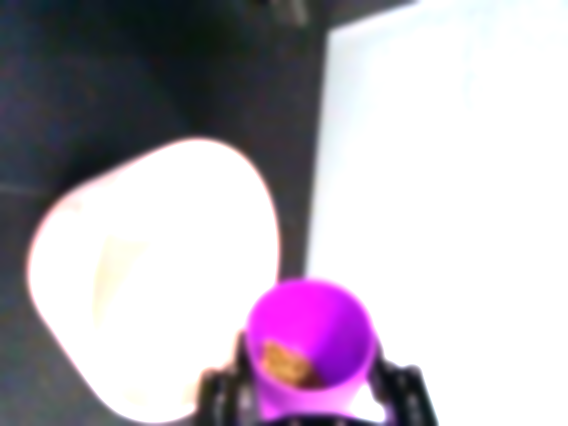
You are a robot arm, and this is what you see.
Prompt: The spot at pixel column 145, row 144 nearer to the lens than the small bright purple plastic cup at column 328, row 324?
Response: no

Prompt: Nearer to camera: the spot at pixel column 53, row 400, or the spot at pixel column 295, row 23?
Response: The spot at pixel column 53, row 400 is nearer.

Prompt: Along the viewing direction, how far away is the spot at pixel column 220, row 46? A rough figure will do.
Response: 0.29 m.

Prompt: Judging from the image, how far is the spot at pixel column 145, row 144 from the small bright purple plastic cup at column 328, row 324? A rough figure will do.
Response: It's about 0.17 m.

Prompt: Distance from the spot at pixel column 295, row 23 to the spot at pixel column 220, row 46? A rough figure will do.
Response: That's roughly 0.14 m.

